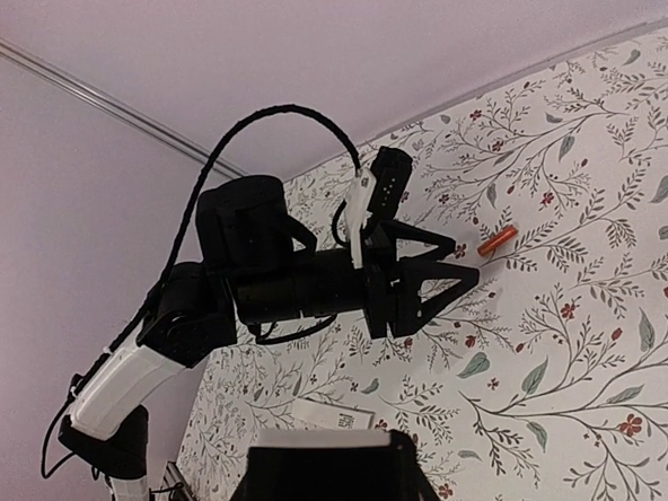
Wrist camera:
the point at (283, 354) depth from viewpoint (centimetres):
58
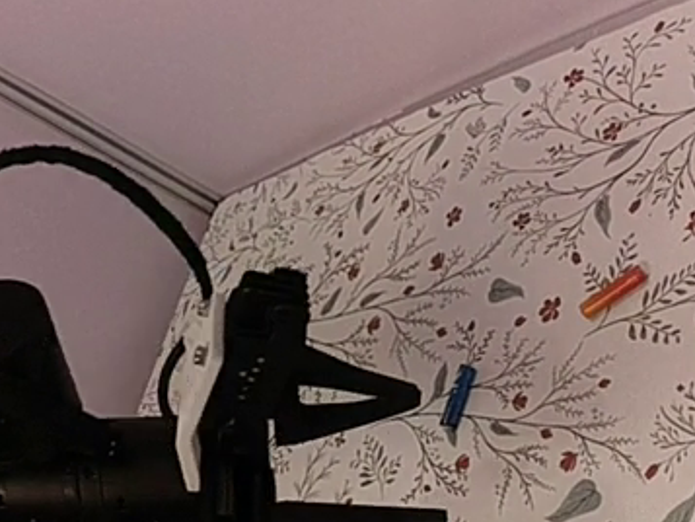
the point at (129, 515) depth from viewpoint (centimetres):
26
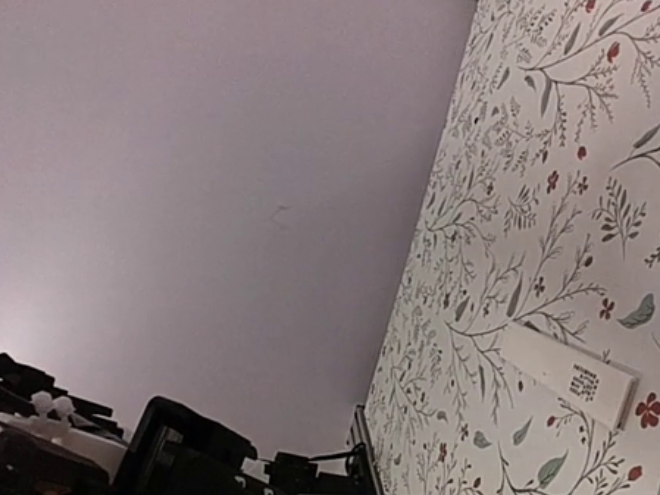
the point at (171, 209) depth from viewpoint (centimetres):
77
